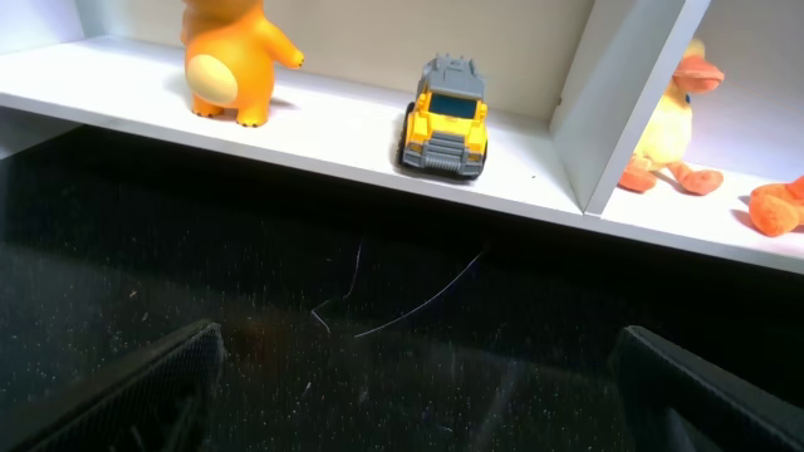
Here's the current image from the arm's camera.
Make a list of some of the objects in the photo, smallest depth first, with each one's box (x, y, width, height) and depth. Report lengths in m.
yellow toy truck: [397, 54, 90, 126]; 0.273 m
orange plush toy: [749, 177, 55, 60]; 0.290 m
orange toy figurine: [181, 0, 123, 127]; 0.290 m
yellow plush duck: [619, 39, 105, 157]; 0.323 m

